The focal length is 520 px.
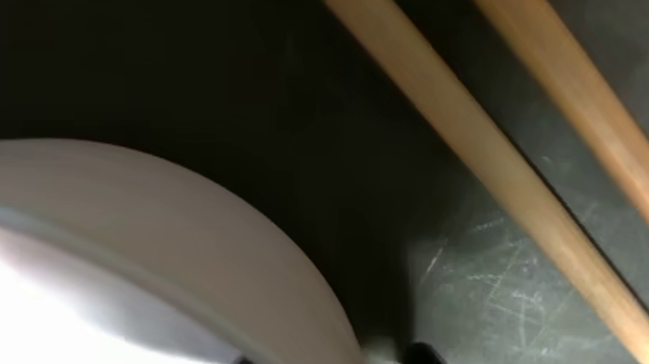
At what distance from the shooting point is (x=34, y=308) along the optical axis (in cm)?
9.6

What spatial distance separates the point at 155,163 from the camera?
8.5cm

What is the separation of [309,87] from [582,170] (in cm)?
4.6

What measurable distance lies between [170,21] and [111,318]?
0.06 m

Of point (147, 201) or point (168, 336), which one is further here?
point (168, 336)

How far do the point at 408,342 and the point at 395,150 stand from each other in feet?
0.13

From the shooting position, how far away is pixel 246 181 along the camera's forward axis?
0.09m

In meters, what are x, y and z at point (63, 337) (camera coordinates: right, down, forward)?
(-0.049, 0.030, 0.098)

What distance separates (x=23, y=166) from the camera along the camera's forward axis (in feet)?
0.23

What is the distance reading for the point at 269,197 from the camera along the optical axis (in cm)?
8.9

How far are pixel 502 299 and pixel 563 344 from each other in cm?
1.6

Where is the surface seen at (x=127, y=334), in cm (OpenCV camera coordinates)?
(-3.7, 2.9, 9.7)

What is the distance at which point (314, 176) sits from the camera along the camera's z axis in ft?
0.29

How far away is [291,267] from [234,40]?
0.04 m

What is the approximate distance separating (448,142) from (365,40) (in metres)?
0.02

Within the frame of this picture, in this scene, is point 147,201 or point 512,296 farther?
point 512,296

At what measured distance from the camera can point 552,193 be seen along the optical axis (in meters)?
0.09

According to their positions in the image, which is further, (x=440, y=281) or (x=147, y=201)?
(x=440, y=281)

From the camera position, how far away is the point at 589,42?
7.7 centimetres

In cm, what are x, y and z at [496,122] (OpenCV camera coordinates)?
(2.7, -0.9, 8.2)

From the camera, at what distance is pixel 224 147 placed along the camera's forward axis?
0.09 metres
